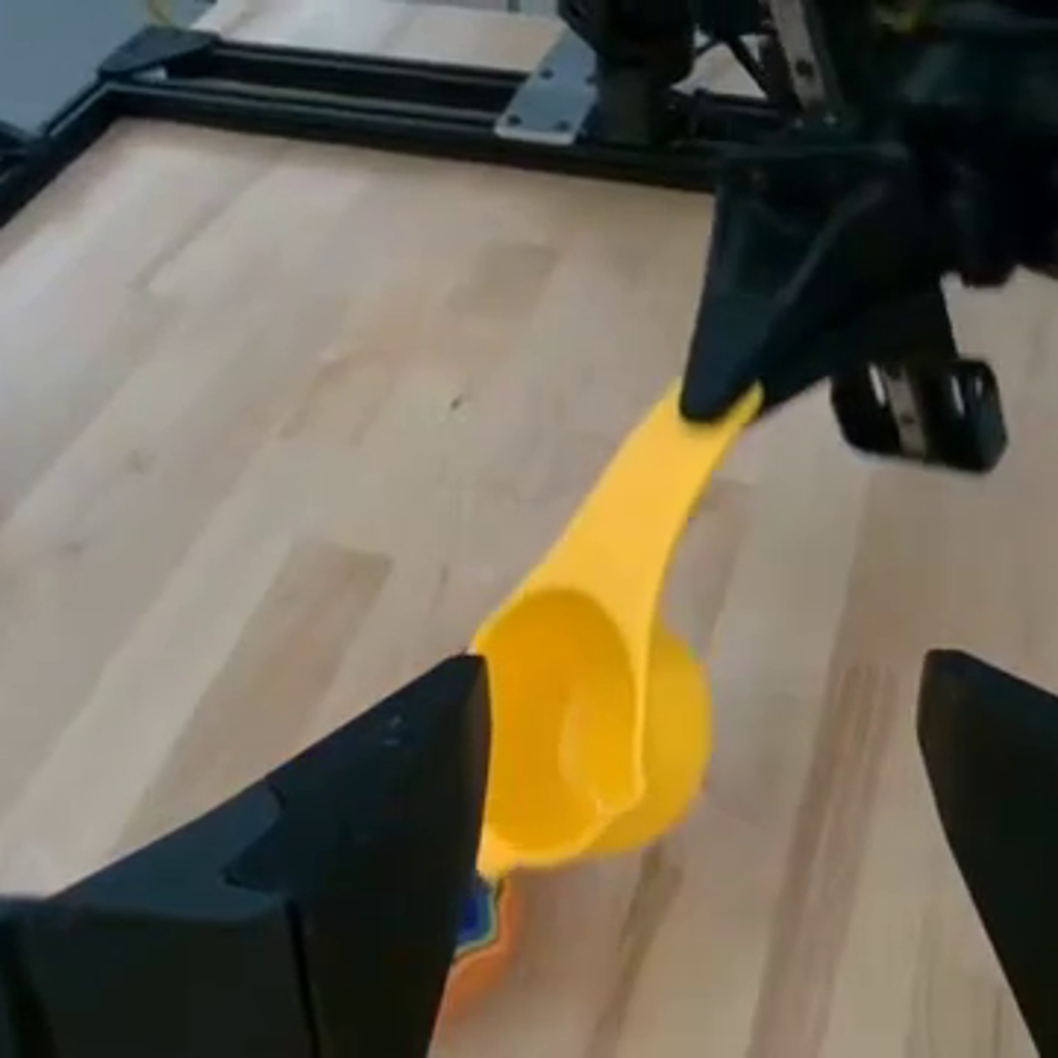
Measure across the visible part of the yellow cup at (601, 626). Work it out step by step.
Actual span ≈ 10.7 cm
Endpoints: (567, 858), (629, 437)
Span in the image = sqrt((629 - 567)^2 + (858 - 437)^2) = 426 px
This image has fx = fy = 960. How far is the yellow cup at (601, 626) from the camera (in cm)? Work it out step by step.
Depth = focal length * actual span / span in the image = 960 * 10.7 / 426 = 24.1 cm
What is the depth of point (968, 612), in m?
0.38
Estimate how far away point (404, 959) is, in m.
0.08
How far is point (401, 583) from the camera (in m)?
0.40
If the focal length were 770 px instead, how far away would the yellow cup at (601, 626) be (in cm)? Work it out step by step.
Depth = focal length * actual span / span in the image = 770 * 10.7 / 426 = 19.3 cm
